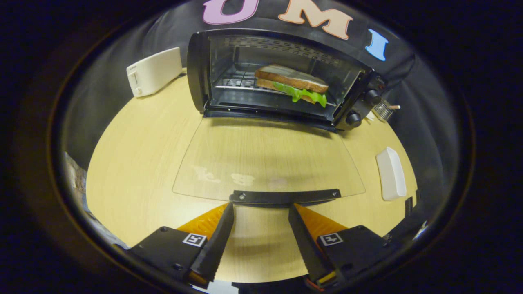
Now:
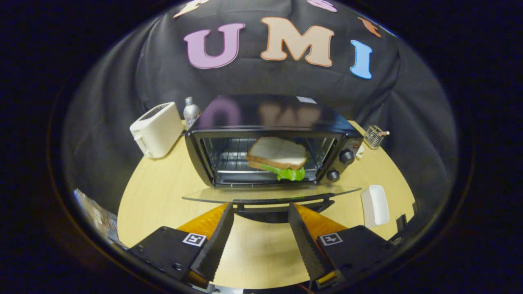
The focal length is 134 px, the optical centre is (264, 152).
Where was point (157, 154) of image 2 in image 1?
[146, 91]
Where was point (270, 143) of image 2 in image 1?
[285, 68]
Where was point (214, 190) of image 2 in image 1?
[205, 120]
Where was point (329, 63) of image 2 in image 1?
[346, 36]
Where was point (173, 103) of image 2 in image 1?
[177, 48]
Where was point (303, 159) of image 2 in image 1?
[325, 85]
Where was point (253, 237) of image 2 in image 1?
[247, 185]
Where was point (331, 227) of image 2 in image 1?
on the gripper
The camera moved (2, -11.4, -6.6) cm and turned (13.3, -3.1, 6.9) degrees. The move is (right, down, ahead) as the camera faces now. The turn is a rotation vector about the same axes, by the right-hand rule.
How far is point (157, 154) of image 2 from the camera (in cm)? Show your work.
Match in image 1: (146, 91)
Lens distortion: too large to triangulate
Estimated depth ≈ 38.3 cm
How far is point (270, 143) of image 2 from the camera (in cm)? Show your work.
Match in image 1: (285, 68)
Lens distortion: too large to triangulate
Estimated depth ≈ 31.3 cm
